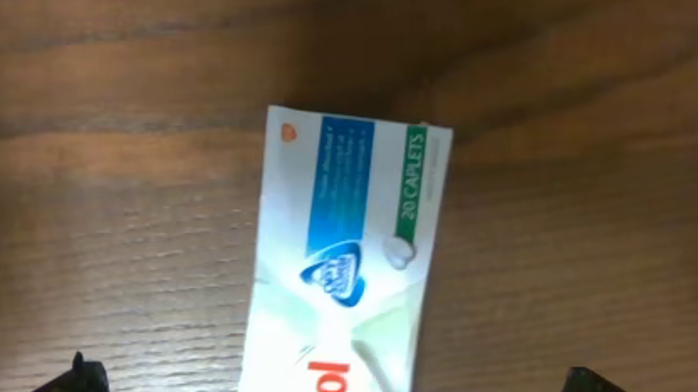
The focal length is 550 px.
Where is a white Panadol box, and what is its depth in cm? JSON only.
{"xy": [354, 170], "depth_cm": 14.6}
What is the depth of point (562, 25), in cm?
17.1
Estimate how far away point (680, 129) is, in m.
0.174
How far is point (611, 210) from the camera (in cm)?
17.6
